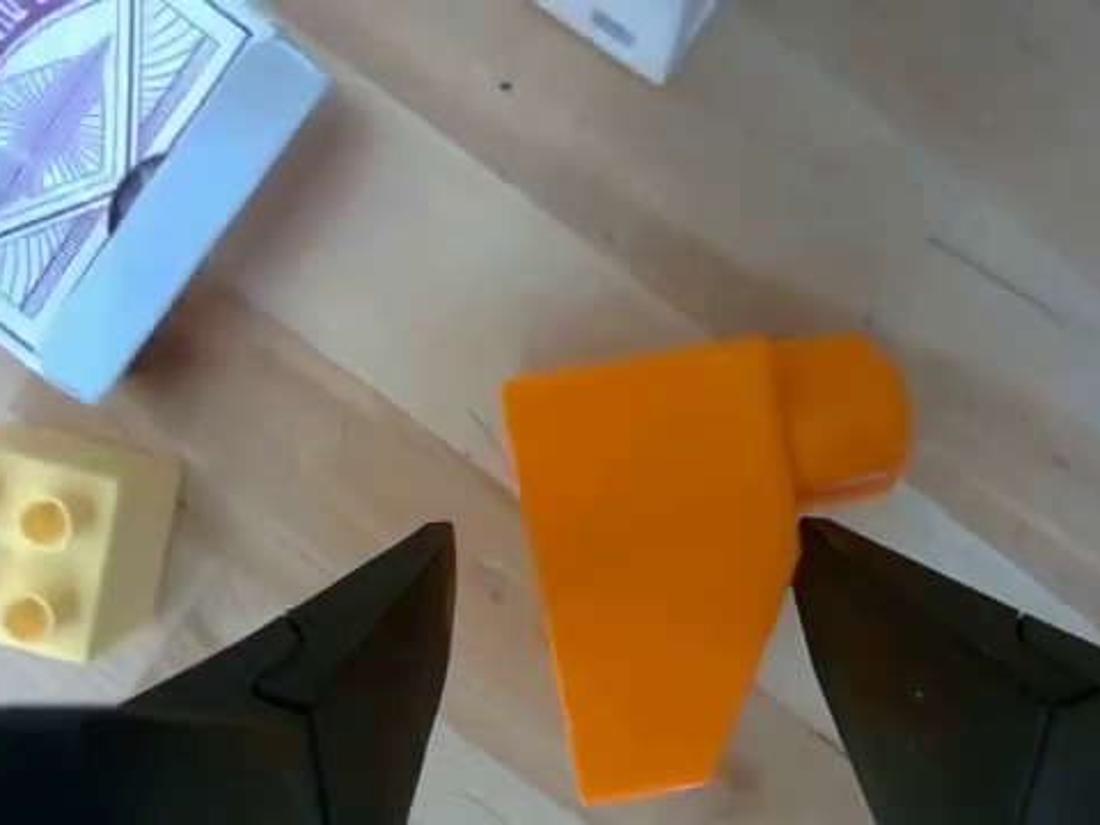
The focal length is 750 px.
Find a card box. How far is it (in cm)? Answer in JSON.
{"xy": [42, 161], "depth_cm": 11.1}
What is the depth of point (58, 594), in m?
0.116
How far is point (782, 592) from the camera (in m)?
0.103
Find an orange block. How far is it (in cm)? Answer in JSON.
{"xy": [672, 539], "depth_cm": 10.0}
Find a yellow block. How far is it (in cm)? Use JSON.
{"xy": [26, 539], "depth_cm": 11.3}
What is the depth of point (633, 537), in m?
0.101
